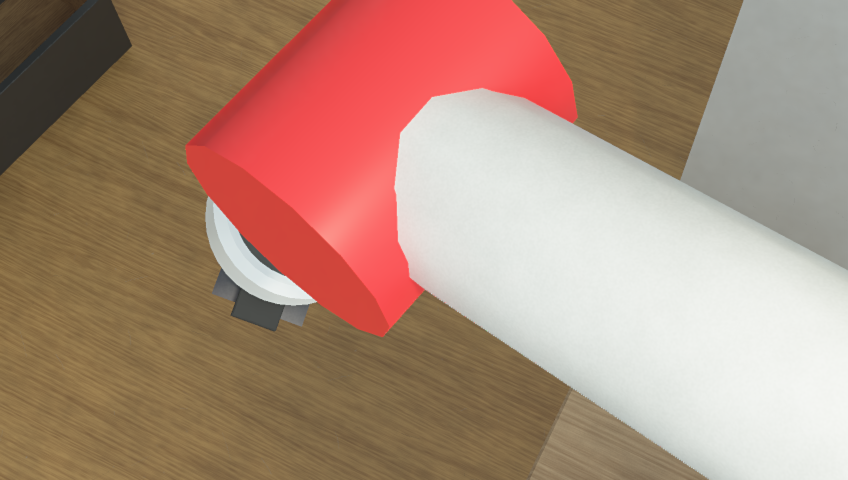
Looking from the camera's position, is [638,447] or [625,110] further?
[625,110]

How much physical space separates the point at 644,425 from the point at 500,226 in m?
0.064

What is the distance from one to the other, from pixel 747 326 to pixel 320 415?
138.2 centimetres

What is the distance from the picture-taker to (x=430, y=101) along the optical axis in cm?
37.1

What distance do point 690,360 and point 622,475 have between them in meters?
0.518

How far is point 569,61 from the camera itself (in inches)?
72.57

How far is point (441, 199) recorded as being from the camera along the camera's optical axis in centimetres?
35.8

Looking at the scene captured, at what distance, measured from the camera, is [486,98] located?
0.373 m

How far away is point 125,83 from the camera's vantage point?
1853 millimetres

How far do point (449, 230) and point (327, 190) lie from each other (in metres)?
0.035

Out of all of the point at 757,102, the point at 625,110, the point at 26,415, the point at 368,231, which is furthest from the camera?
the point at 625,110

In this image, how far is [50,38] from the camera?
170.9 centimetres

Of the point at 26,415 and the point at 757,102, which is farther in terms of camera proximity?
the point at 26,415

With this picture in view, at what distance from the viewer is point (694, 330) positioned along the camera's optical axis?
31.5cm

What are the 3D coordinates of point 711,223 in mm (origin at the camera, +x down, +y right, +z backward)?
(-4, 73, -332)

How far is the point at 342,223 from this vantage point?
1.184 ft

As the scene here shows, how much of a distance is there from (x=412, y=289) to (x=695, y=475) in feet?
1.577

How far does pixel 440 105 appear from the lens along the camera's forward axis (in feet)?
1.213

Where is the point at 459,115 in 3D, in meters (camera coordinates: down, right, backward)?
(-0.035, 0.010, -0.366)

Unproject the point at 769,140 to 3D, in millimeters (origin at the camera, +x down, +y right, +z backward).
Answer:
(-88, 307, -1164)

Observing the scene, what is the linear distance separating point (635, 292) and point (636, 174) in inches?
1.50

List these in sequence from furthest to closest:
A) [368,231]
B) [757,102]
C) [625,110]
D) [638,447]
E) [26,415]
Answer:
[625,110] > [26,415] > [757,102] > [638,447] > [368,231]
